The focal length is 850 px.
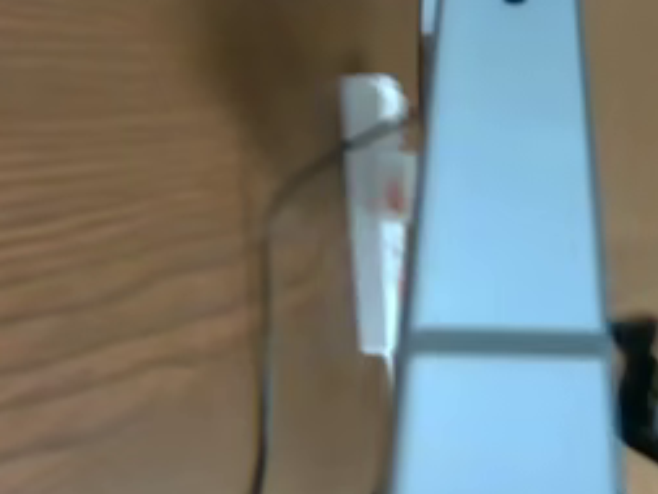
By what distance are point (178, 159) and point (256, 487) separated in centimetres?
19.4

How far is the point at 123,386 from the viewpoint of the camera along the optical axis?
0.39m

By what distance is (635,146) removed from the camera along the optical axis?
0.94 metres

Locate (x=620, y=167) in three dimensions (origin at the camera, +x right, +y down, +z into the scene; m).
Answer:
(0.340, -0.091, 0.947)

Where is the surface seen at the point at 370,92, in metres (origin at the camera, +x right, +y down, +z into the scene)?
(0.031, -0.111, 0.604)

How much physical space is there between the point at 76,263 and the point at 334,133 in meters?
0.28

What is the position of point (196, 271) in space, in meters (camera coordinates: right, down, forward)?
(-0.063, 0.011, 0.440)

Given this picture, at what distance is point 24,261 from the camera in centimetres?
33.3

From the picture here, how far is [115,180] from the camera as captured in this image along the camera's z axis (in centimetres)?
38.0

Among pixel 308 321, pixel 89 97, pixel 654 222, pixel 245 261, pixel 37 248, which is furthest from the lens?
pixel 654 222

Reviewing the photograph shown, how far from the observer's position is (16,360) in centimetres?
33.1

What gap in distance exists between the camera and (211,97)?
449 millimetres

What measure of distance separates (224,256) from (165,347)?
6.7cm

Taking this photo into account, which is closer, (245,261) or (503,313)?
(503,313)

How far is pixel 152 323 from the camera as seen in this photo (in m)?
0.41

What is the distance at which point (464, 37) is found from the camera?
0.09 metres

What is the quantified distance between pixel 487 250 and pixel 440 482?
0.02m

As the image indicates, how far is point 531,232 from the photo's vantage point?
75mm

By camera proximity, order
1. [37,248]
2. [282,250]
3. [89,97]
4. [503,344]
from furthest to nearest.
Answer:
[282,250], [89,97], [37,248], [503,344]

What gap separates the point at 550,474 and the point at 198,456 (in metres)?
0.40

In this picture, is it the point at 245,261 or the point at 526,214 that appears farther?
the point at 245,261

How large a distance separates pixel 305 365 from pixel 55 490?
22.6 centimetres

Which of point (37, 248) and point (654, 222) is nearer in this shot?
point (37, 248)
